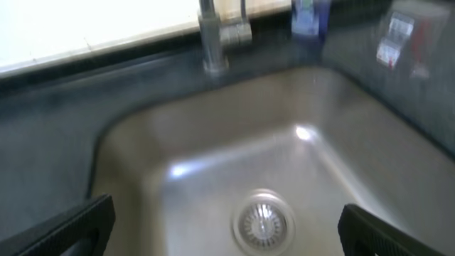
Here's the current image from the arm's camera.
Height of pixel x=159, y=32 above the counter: 5.3 centimetres
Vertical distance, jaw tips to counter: 15.7 centimetres
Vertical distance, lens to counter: 25.2 centimetres
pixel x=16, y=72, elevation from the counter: 4.3 centimetres
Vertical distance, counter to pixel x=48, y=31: 9.5 centimetres
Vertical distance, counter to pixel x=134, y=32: 6.2 centimetres
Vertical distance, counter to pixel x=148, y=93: 0.0 centimetres
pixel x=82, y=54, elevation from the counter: 4.8 centimetres
